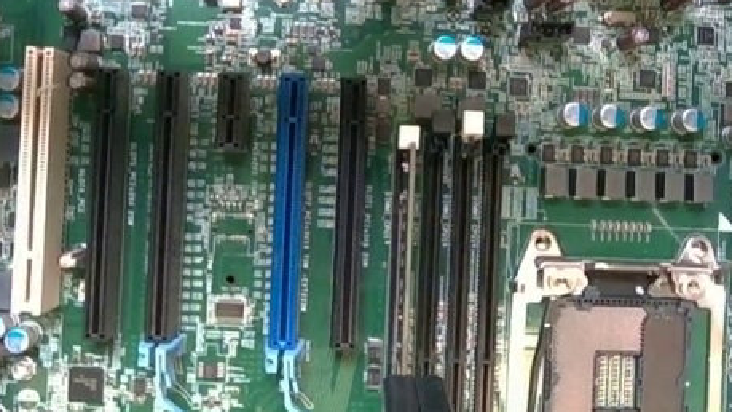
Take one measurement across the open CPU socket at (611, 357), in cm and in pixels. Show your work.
True size ≈ 7.6 cm
Opposite edges: (507, 353), (721, 362)
Size in the image = √((721 − 507)² + (362 − 353)²) = 214 px
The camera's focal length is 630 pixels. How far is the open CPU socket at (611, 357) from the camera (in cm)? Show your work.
Distance from the camera = focal length × true size / size in the image = 630 × 7.6 / 214 = 22.4 cm
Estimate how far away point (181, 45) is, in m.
0.217
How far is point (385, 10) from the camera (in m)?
0.220
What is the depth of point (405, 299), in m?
0.216
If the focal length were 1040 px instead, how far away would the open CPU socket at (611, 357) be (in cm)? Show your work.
Distance from the camera = focal length × true size / size in the image = 1040 × 7.6 / 214 = 36.9 cm
